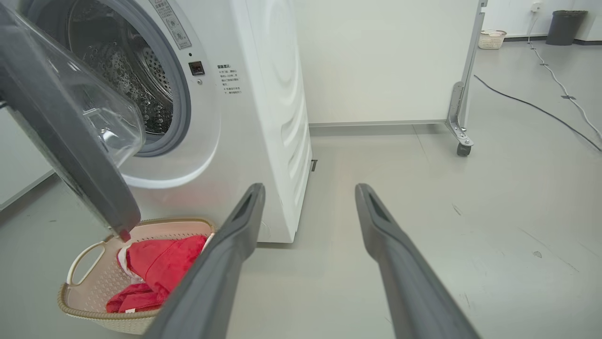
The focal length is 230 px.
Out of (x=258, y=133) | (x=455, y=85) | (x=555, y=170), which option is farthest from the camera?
(x=455, y=85)

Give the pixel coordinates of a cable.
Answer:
(541, 109)

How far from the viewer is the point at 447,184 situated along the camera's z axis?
2.419 ft

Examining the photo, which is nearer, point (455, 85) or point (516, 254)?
point (516, 254)

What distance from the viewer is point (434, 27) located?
75.7cm

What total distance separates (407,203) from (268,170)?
0.461 meters

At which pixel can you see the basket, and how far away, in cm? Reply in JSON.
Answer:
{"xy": [85, 312], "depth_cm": 39.6}

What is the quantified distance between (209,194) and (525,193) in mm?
877

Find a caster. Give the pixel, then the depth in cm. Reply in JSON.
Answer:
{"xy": [463, 150], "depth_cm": 82.6}

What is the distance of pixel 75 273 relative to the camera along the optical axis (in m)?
0.679

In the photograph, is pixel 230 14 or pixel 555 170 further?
pixel 555 170

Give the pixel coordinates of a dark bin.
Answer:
[564,25]

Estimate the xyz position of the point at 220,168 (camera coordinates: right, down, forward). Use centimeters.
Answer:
(-16.7, -3.8, 47.8)

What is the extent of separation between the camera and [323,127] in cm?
116.0

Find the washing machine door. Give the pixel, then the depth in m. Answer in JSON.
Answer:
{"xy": [71, 141], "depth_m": 0.219}

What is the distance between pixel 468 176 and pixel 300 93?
0.615 m

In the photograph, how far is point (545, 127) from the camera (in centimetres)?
89.6

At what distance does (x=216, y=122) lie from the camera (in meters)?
0.429

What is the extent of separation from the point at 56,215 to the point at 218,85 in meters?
1.068

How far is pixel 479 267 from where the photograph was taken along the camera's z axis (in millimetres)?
506

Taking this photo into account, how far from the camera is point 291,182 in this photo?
599 millimetres

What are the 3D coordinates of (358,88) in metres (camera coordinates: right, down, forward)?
(0.231, -0.395, 0.919)
